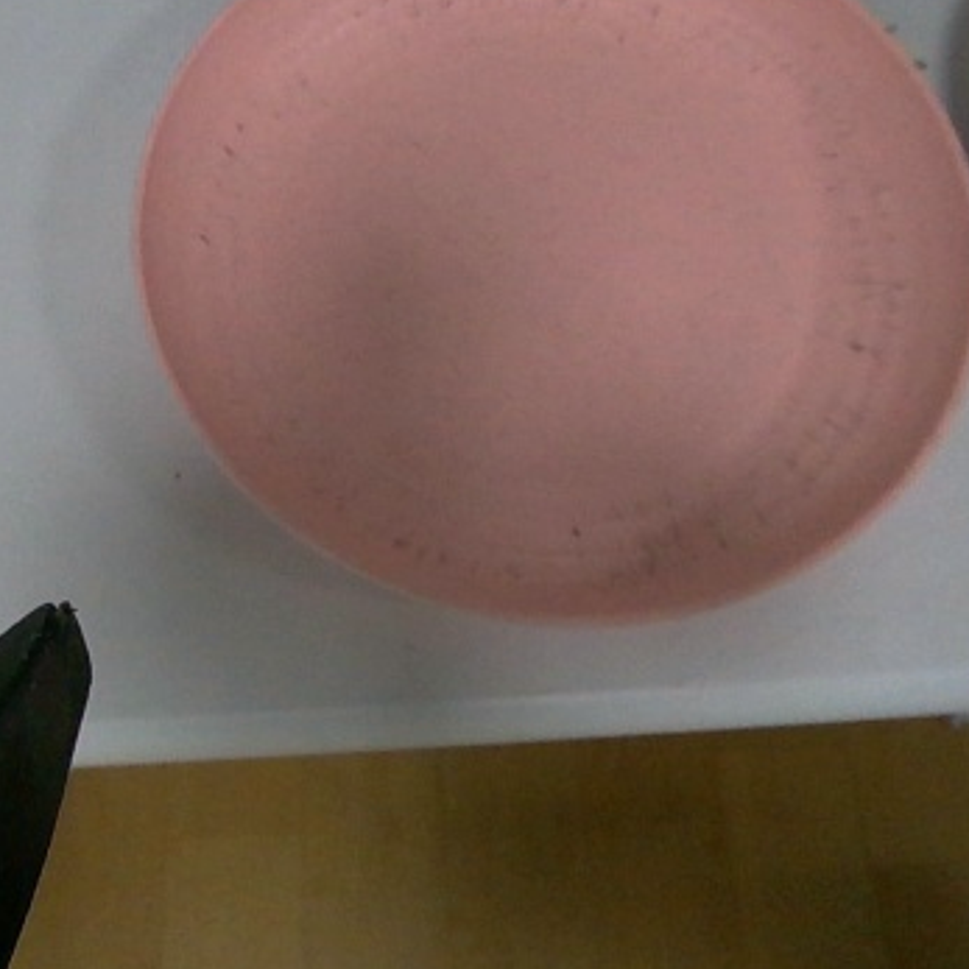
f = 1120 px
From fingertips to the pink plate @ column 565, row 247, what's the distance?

23.4 cm

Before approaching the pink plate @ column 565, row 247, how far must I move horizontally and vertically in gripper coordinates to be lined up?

right: 3.6 cm, down: 5.9 cm

